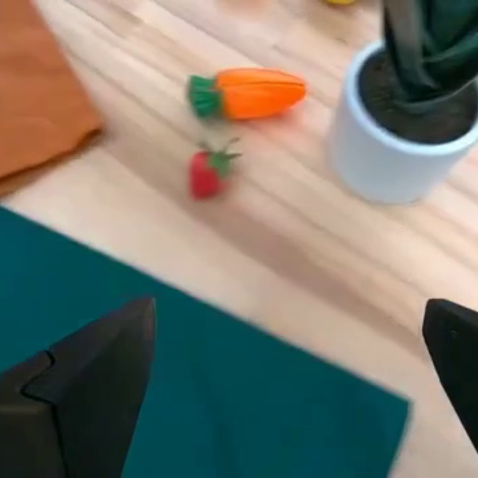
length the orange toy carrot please 91 mm
